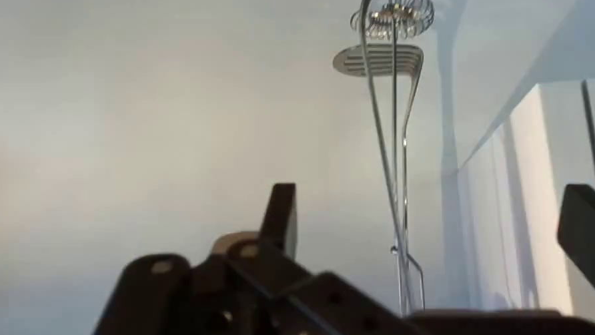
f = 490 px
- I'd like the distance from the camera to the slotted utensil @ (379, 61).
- 44.8 centimetres
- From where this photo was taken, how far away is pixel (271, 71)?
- 58.4 centimetres
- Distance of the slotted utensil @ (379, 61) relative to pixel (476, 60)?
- 15.3 centimetres
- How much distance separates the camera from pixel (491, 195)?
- 35.3 centimetres
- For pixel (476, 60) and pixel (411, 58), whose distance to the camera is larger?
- pixel (476, 60)
